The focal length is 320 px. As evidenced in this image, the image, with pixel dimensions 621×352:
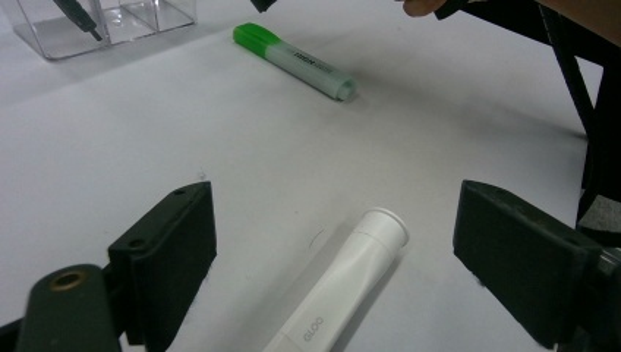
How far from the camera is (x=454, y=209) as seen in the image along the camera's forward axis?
0.675 feet

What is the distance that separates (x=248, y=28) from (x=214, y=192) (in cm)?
17.4

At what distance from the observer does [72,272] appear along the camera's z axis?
0.06 metres

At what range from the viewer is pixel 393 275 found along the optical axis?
0.546ft

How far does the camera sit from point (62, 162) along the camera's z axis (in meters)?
0.17

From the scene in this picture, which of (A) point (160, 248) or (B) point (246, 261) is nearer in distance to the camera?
(A) point (160, 248)

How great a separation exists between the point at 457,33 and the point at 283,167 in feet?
1.13

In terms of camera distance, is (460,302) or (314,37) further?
(314,37)

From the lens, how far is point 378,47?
33.7 centimetres

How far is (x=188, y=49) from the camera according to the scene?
0.27 meters

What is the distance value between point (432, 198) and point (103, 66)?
252 mm

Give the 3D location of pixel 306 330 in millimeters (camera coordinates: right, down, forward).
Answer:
(-1, 59, 121)

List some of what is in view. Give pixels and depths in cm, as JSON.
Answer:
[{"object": "smooth white plastic glue stick", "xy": [344, 286], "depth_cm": 13.4}]

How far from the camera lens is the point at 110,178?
0.17m

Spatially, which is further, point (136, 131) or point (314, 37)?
point (314, 37)

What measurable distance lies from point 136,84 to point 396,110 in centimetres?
20.0

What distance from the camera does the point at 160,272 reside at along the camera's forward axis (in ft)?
0.21

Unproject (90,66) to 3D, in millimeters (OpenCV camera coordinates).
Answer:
(-160, -79, 229)
